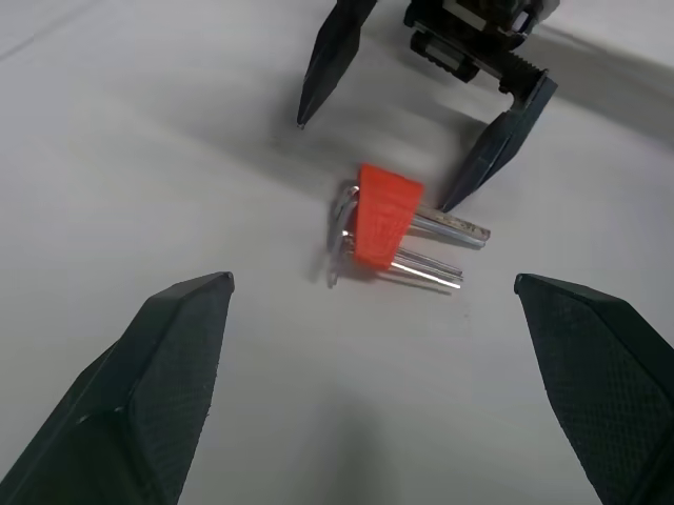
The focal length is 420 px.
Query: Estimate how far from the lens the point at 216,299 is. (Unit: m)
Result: 0.091 m
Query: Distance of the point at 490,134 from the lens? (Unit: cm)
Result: 18.6 cm
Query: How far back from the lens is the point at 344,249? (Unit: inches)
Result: 7.0 in
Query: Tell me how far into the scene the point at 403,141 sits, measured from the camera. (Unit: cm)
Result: 21.3 cm
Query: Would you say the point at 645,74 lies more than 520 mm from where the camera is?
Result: no
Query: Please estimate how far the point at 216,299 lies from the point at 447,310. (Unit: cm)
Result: 10.5 cm
